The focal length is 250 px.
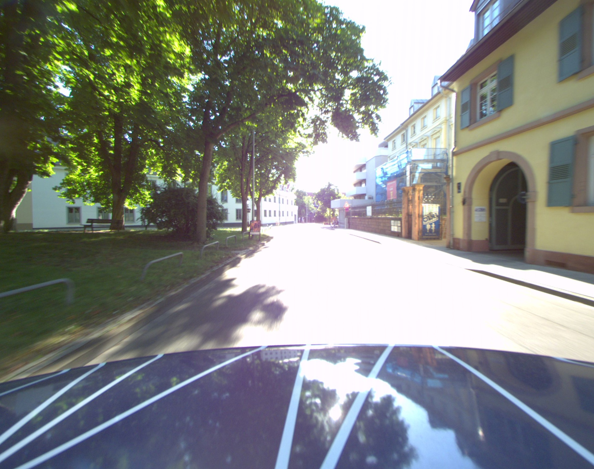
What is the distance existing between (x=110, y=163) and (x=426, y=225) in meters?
23.0

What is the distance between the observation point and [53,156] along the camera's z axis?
1017 cm

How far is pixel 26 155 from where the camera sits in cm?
950

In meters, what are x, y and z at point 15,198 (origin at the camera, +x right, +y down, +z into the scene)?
(-18.15, -2.38, 16.81)

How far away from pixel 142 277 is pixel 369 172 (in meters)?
42.2

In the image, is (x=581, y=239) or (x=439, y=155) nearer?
(x=581, y=239)

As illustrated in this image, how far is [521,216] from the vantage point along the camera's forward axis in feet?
33.5

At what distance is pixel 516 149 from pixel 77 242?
1697 cm

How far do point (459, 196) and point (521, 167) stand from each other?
10.1 feet

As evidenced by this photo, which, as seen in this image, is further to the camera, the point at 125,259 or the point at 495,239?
the point at 495,239

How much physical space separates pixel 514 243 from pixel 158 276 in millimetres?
13567

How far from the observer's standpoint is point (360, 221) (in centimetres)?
2773

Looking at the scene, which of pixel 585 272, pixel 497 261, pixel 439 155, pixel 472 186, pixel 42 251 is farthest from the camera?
pixel 439 155

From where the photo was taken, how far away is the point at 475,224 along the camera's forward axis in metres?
10.2

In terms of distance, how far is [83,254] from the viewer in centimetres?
828

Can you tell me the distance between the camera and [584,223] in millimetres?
5946

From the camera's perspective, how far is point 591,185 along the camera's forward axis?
5.93 metres

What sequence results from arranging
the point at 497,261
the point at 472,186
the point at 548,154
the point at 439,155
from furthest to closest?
the point at 439,155 → the point at 472,186 → the point at 497,261 → the point at 548,154

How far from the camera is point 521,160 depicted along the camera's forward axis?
24.9 feet

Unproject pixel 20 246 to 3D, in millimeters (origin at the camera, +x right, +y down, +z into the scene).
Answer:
(-9590, 384, 9133)

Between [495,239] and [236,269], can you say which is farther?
[495,239]

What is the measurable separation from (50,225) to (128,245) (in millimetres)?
25706

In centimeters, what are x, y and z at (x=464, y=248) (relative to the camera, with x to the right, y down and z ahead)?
(737, 59, 1045)
